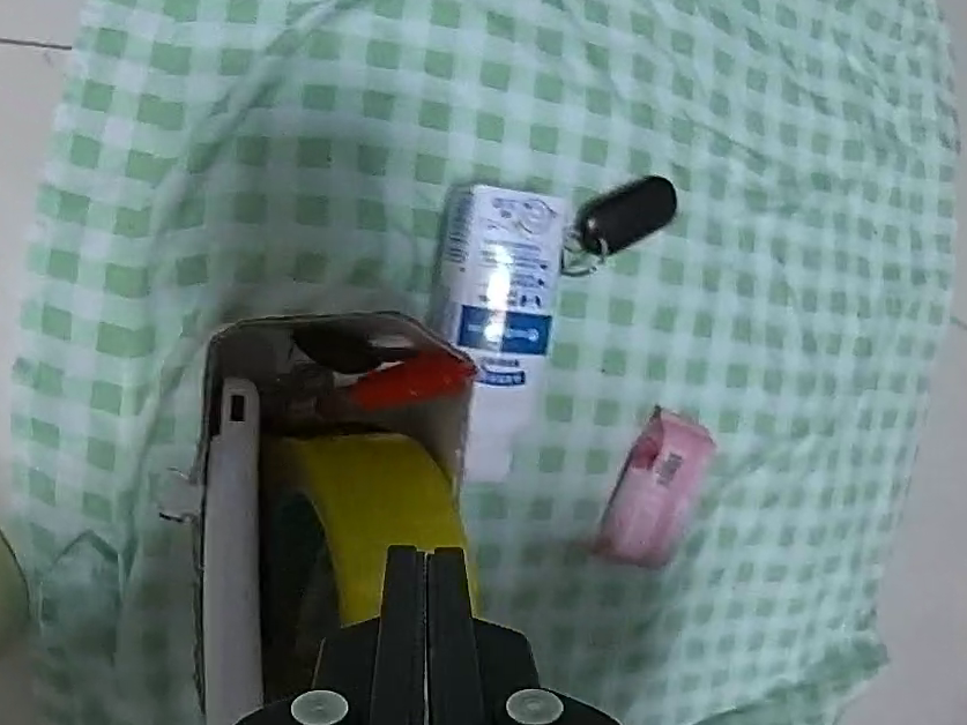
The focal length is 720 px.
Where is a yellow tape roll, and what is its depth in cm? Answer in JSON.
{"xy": [366, 493], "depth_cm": 23.3}
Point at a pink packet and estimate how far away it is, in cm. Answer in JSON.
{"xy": [655, 487], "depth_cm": 38.1}
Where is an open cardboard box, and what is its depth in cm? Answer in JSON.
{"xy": [332, 343], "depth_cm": 24.1}
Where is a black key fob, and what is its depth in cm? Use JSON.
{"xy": [626, 216], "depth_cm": 35.8}
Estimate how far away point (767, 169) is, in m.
0.39
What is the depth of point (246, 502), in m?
0.23
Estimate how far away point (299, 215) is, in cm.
32.0
